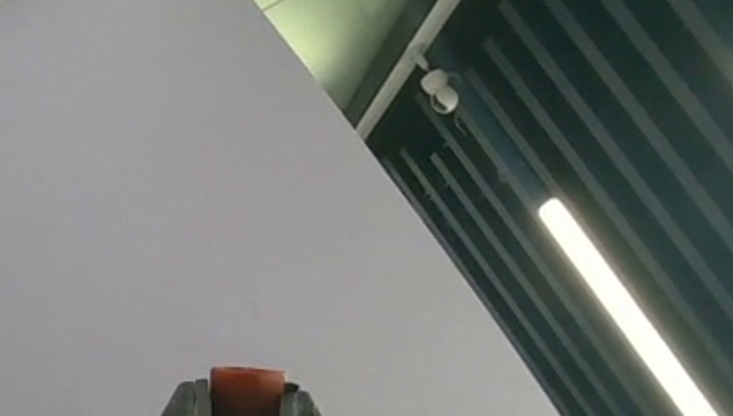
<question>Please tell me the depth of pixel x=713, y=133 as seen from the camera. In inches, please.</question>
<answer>83.5 inches</answer>
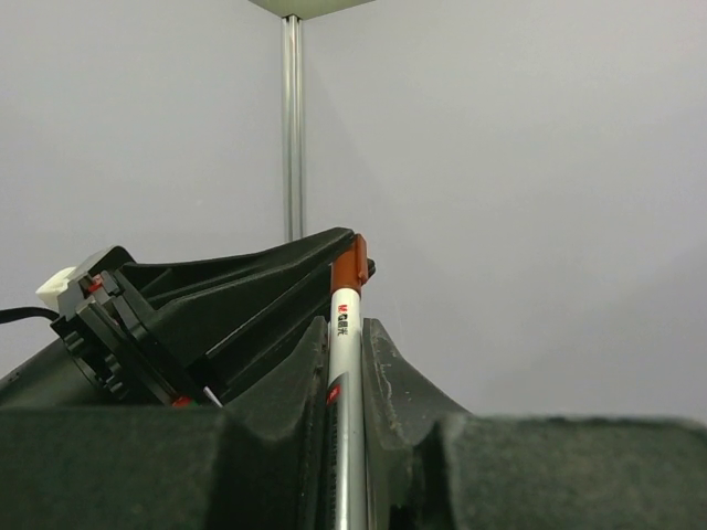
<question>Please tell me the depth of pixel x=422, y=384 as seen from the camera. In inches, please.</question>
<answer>3.6 inches</answer>
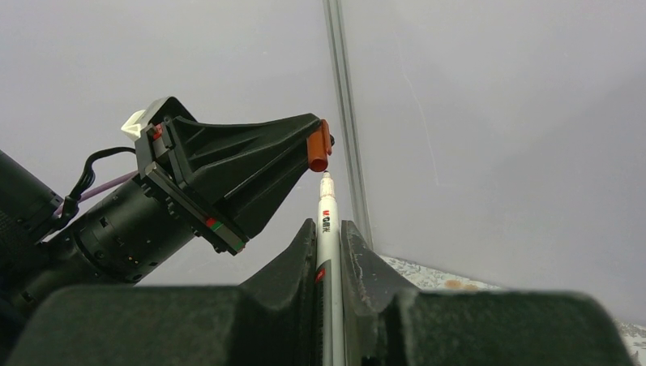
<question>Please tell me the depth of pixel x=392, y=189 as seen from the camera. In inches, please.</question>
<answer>35.5 inches</answer>
